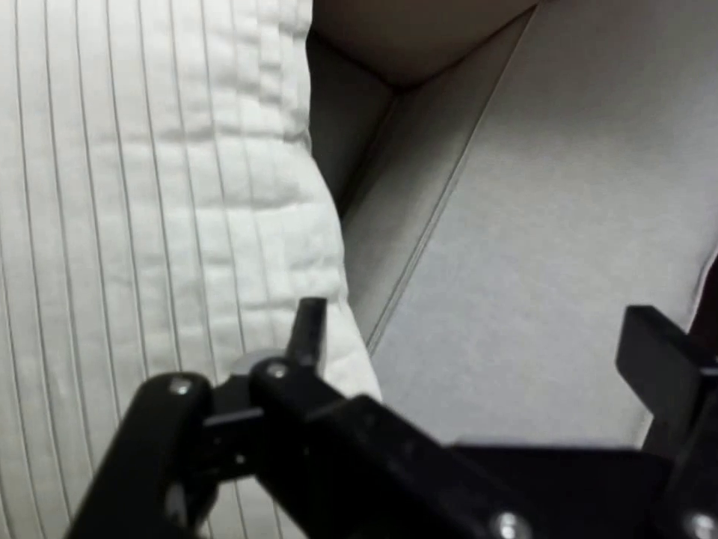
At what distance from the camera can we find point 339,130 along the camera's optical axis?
48.3cm

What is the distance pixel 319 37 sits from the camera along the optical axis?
0.459 m

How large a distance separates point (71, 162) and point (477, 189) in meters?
0.245

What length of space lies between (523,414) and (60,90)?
12.66 inches

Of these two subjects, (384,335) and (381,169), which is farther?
(381,169)

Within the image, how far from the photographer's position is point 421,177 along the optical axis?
39.5 centimetres

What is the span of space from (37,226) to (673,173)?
410 mm

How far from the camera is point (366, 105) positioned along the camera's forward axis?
0.489 metres

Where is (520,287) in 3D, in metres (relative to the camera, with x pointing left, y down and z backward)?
(-0.108, 0.012, -0.367)

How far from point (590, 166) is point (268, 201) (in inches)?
9.83

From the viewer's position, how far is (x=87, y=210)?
0.706 feet

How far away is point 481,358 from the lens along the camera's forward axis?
0.359 meters

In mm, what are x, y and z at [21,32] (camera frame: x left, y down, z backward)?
(133, -93, -217)

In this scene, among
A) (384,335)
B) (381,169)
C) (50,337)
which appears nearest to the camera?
(50,337)

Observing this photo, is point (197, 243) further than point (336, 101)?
No

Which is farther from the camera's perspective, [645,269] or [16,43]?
[645,269]

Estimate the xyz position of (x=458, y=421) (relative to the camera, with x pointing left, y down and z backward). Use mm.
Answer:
(-64, 98, -355)

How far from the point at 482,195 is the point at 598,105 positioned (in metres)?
0.111

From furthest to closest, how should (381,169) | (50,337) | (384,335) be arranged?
(381,169)
(384,335)
(50,337)

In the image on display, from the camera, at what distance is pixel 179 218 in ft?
0.733

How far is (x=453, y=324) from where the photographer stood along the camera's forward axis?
356 millimetres

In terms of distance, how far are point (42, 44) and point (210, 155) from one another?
0.076 metres

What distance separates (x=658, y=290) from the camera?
15.88 inches
